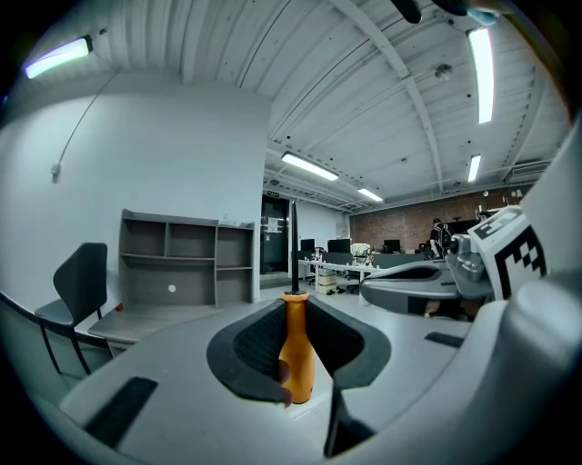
Query: Where in the image can you see a screwdriver?
Result: (296,352)
Query: Which is the more distant of the spot at pixel (330,209) and the spot at pixel (273,219)?
Result: The spot at pixel (330,209) is further away.
Query: Does the spot at pixel (303,212) sit beyond the 8m mark from the camera? Reply YES or NO.
Result: NO.
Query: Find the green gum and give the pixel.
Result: No green gum in view, so I can't say.
